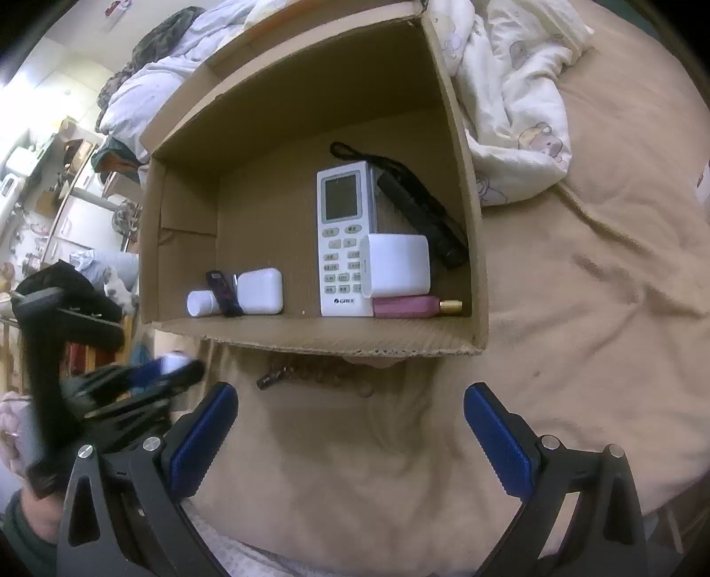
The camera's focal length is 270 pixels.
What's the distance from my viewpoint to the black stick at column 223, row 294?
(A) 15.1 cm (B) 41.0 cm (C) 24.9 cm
(C)
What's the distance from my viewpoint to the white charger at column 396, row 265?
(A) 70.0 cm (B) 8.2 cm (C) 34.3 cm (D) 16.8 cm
(D)
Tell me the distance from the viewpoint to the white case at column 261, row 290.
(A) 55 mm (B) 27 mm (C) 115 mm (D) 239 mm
(D)
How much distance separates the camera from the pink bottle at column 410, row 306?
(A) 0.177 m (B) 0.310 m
(A)
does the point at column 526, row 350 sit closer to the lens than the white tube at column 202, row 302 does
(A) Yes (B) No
(A)
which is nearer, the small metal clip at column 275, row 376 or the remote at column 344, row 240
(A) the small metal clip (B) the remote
(B)
